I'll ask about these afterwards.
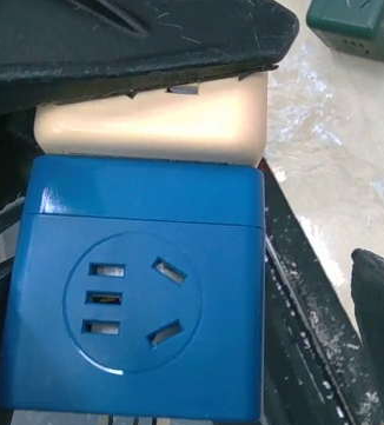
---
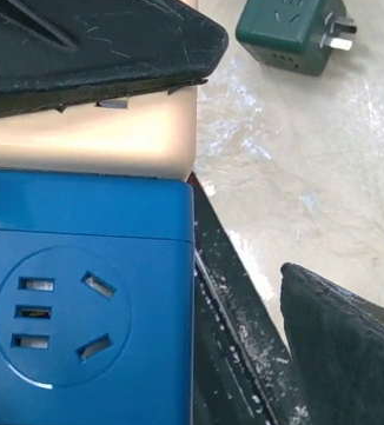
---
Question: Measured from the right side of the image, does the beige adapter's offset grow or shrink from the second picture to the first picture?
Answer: Shrink

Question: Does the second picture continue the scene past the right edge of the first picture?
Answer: Yes

